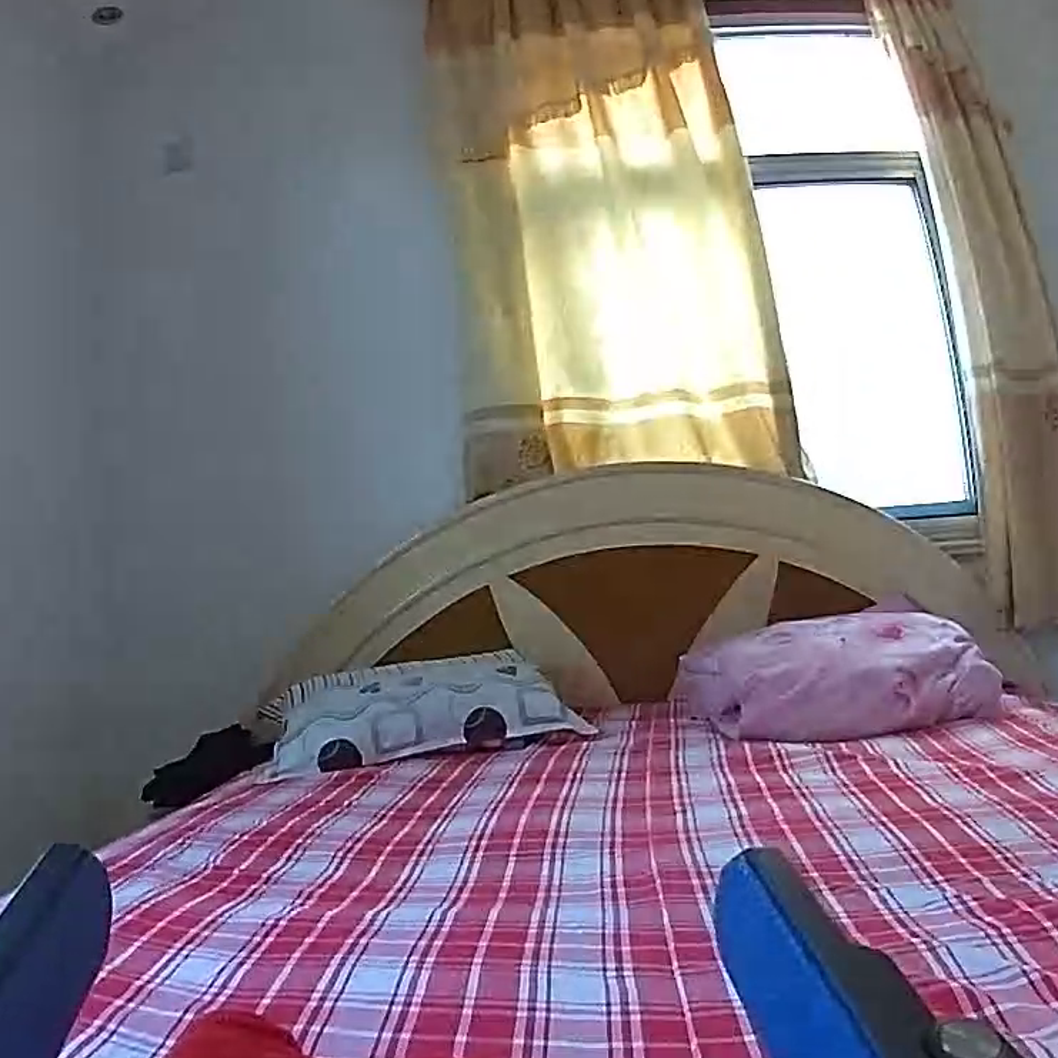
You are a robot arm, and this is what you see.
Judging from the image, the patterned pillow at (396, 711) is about 52 cm long.
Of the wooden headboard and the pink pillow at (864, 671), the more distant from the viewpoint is the wooden headboard.
